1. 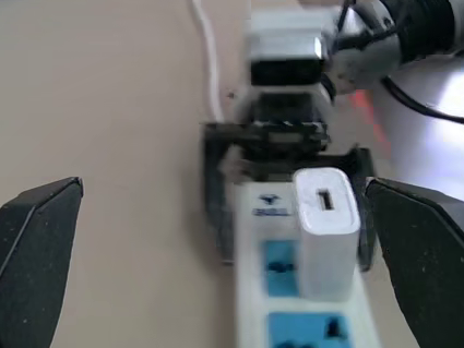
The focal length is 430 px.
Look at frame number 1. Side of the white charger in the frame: right.
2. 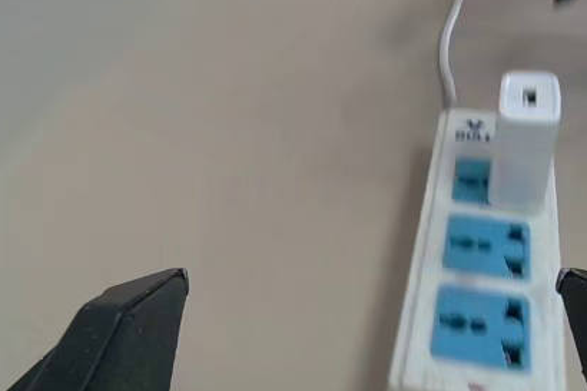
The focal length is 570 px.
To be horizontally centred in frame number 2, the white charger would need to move left.
